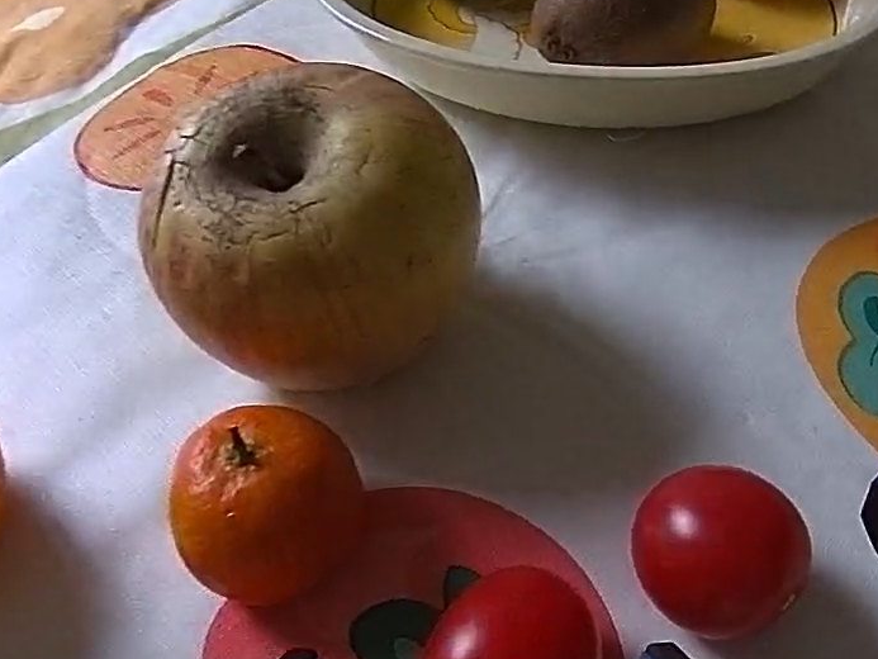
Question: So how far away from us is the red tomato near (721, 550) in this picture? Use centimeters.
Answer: 16.0 centimeters

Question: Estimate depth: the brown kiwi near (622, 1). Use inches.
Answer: 9.6 inches

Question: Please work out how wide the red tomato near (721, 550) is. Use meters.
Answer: 0.033 meters

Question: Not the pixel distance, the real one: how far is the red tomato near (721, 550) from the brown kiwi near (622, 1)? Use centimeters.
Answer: 16.7 centimeters

